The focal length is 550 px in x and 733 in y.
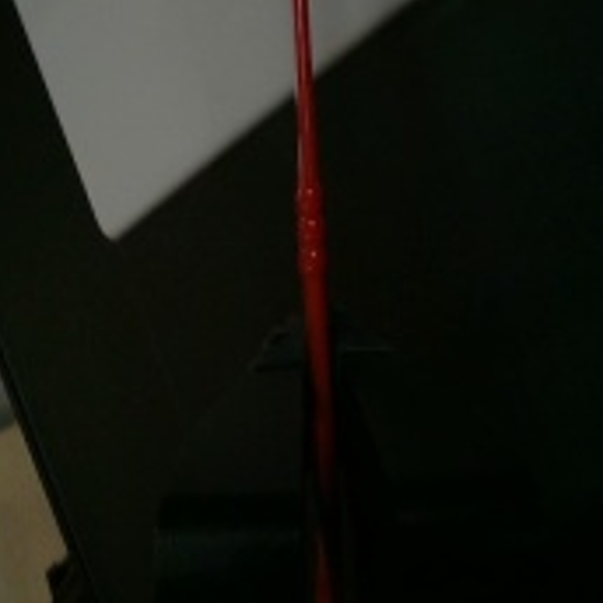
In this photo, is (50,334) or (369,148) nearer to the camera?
(369,148)

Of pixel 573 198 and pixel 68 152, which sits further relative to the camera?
pixel 68 152

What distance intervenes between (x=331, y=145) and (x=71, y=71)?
13.9 centimetres

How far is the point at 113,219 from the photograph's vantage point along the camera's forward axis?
28.0 centimetres

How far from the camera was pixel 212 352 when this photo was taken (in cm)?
27.6

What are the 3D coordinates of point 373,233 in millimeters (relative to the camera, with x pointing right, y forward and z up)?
(30, 235, 22)

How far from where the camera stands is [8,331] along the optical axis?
0.326 m

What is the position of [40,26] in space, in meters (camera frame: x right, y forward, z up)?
(-0.134, 0.274, 0.106)

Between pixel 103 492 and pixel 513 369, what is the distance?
0.233 m

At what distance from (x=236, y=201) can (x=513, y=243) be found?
0.121 meters

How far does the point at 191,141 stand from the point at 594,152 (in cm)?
16.8

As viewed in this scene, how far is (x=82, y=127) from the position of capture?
276mm

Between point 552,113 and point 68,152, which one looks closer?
point 552,113

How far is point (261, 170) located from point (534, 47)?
0.117 metres

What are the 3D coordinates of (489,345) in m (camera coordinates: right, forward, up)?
(0.076, 0.226, -0.013)

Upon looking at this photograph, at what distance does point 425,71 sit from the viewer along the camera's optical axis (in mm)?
214

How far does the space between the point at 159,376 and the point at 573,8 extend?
0.736 ft

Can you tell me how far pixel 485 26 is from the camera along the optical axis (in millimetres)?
203

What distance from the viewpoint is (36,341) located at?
0.319m

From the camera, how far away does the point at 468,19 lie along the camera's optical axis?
0.671 feet

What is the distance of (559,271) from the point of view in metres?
0.210
